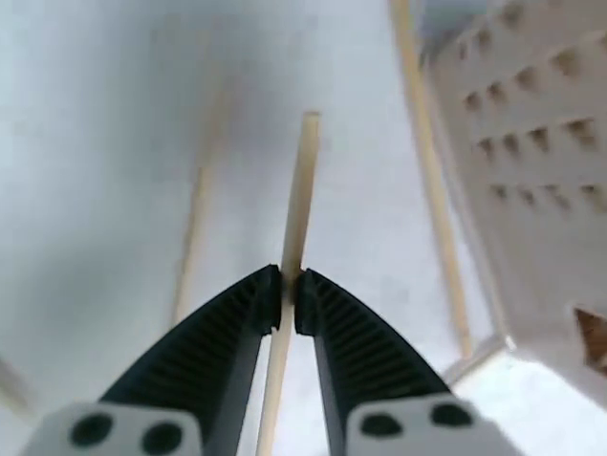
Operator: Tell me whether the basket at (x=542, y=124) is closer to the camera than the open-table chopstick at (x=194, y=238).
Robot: Yep
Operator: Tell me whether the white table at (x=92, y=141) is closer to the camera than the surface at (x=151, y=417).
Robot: Nope
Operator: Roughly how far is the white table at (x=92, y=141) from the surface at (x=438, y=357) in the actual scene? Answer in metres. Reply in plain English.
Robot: The distance from the white table at (x=92, y=141) to the surface at (x=438, y=357) is 0.17 m.
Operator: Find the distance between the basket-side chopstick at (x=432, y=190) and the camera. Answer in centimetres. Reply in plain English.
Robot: From where the picture was taken, the basket-side chopstick at (x=432, y=190) is about 18 cm away.
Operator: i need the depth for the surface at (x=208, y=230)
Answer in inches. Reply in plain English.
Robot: The surface at (x=208, y=230) appears at a camera distance of 7 in.
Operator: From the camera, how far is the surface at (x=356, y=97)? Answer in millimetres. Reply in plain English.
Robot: Along the camera's viewing axis, the surface at (x=356, y=97) is 175 mm out.
